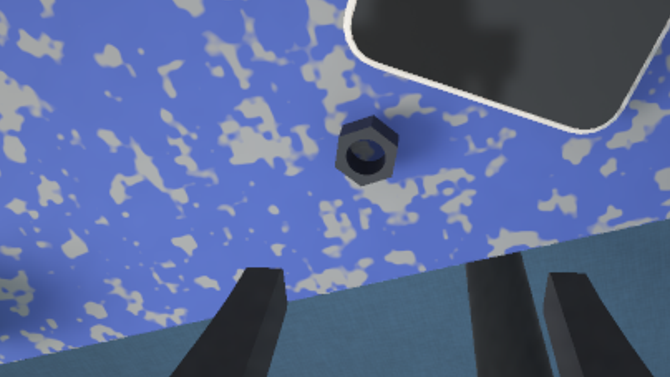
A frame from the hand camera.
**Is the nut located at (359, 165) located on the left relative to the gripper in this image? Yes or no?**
Yes

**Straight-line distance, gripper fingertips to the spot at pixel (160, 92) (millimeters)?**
About 96 mm.

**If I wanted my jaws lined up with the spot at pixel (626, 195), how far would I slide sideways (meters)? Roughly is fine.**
Close to 0.06 m to the right.

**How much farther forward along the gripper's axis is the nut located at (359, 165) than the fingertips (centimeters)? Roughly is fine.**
Something like 6 cm.

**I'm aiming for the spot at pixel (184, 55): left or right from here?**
left

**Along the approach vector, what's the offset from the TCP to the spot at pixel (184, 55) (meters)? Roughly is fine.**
0.06 m more.

